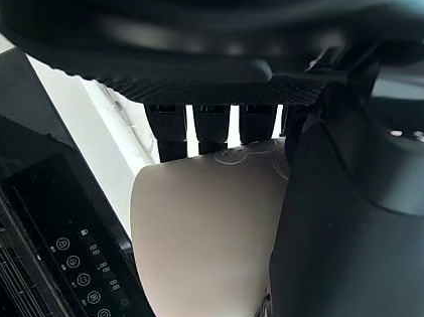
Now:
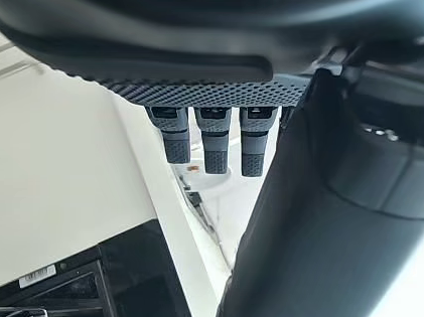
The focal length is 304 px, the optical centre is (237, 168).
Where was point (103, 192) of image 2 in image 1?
out of view
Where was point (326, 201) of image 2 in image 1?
on the gripper
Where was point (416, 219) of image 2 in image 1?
on the gripper
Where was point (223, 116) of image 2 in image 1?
moved
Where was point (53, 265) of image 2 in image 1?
out of view
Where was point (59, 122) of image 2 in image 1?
out of view
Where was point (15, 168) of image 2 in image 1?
out of view
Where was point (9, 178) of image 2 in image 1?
out of view
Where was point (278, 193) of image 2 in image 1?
on the gripper
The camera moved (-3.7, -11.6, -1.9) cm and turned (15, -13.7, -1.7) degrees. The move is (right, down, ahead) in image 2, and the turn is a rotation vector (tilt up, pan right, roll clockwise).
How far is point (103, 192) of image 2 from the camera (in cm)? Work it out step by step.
In image 1: out of view, so can't triangulate
Estimated depth: about 49.7 cm
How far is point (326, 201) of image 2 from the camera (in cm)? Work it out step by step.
In image 1: it moves with the camera, so can't triangulate
Estimated depth: about 6.2 cm
